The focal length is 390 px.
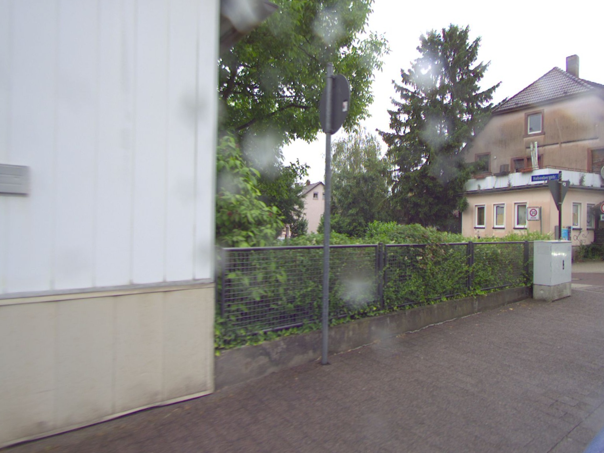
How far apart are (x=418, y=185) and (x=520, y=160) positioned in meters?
7.25

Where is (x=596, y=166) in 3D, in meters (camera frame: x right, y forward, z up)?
(17.72, 23.33, 3.51)

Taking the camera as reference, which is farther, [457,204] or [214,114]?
[457,204]

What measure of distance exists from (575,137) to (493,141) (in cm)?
518

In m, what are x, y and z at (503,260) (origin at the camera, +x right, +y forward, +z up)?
(3.72, 7.23, -0.60)

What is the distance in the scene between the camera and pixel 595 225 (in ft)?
71.5

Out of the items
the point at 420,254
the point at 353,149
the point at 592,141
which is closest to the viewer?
the point at 420,254

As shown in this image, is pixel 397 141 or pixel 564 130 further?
pixel 397 141

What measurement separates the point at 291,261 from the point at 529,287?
566 cm

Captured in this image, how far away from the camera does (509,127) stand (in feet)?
89.6

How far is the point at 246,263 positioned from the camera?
4.51 metres

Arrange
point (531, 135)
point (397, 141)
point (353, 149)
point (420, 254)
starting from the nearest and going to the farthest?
1. point (420, 254)
2. point (531, 135)
3. point (397, 141)
4. point (353, 149)

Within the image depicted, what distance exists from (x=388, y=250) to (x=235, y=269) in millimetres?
1927

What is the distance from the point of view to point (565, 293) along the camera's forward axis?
25.3ft

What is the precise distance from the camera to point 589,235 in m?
21.3

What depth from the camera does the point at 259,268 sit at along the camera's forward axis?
164 inches

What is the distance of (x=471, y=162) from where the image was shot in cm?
2650

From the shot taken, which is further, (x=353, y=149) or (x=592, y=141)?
(x=353, y=149)

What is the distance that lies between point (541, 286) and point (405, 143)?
2260 cm

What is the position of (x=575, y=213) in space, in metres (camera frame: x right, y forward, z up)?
(14.66, 20.82, 0.67)

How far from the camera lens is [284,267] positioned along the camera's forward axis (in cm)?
425

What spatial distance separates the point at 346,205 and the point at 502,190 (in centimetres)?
2106

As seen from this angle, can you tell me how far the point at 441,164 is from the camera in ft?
87.5
